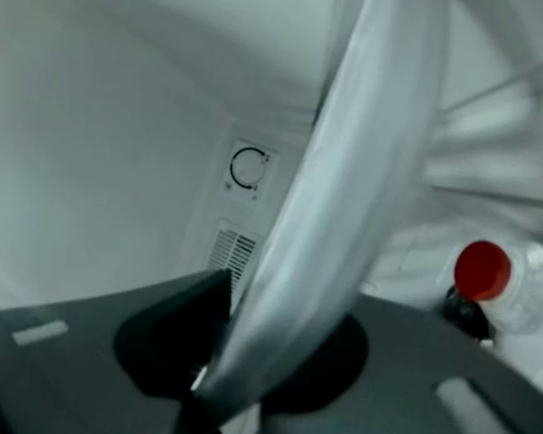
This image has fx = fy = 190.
**How far is the point at [237, 178] from where the picture was taken, in centimeters?**
18.9 cm

**Estimate the true distance between the point at [272, 146] and the point at [402, 242]. Report lengths in centimeters.**
15.9 cm

**From where this photo was taken, how far away is the point at [272, 146], in centimeters?**
17.6 cm

**Based on this photo, what's the distance between the point at [251, 167] and the point at [236, 145], in centimeters?**
2.8 cm

**Estimate depth: the point at [402, 242]. Report lengths in centimeters.**
17.1 cm

